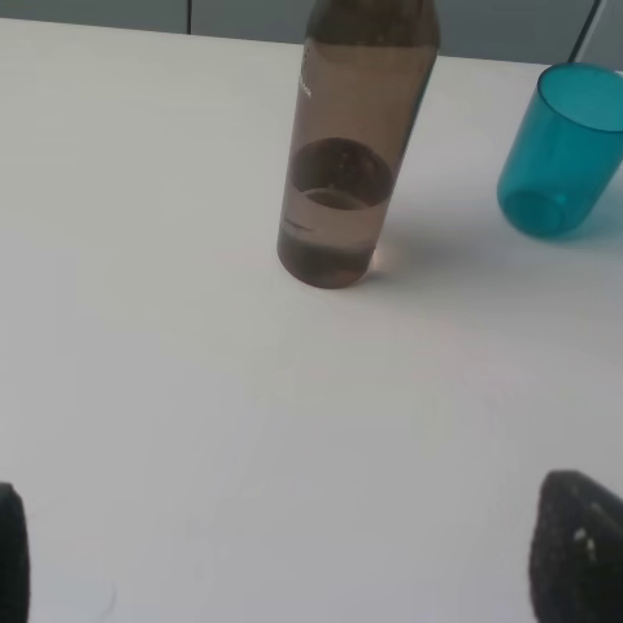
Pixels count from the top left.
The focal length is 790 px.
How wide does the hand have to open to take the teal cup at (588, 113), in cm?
I'd say 6.3 cm.
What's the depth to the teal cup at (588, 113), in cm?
Somewhere near 50.8 cm.
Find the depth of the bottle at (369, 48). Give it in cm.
Approximately 37.1 cm.
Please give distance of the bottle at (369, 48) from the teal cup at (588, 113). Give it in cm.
Best guess: 21.2 cm.
